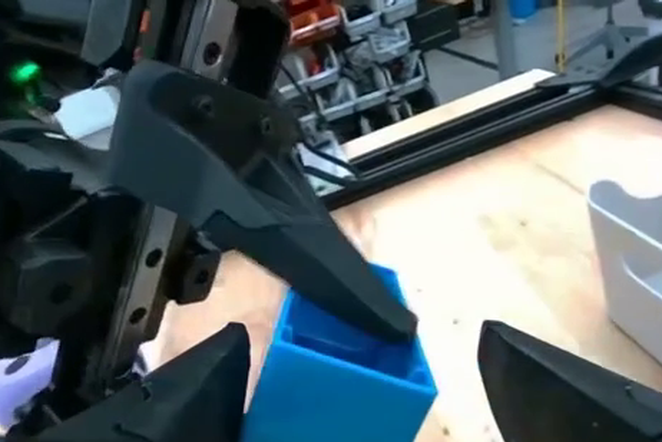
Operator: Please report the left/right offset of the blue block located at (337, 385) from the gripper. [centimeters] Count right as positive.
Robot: -0.7
